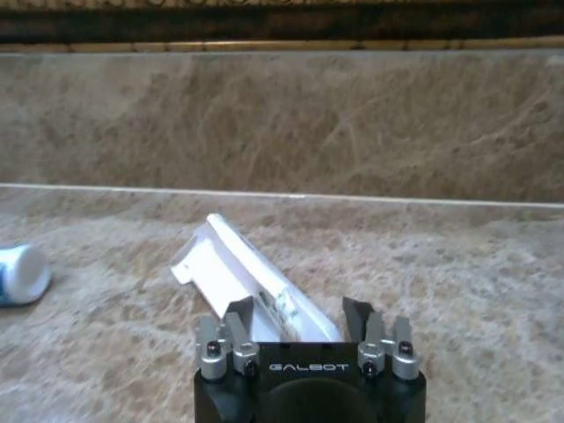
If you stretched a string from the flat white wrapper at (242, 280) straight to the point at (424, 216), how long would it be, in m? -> Around 0.202 m.
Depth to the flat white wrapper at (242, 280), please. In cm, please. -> Roughly 22.7 cm.
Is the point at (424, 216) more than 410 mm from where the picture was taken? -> no
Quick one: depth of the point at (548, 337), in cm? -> Depth: 21.2 cm.
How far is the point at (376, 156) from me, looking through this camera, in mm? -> Close to 306 mm.
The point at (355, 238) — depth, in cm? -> I'd say 28.9 cm.
